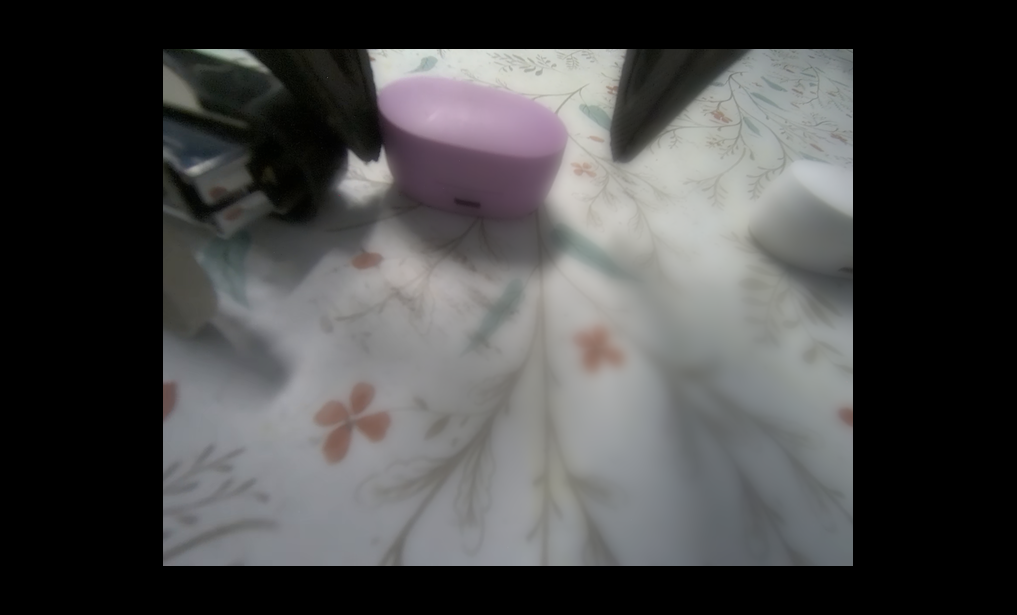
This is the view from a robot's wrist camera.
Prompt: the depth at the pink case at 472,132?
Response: ~3.3in.

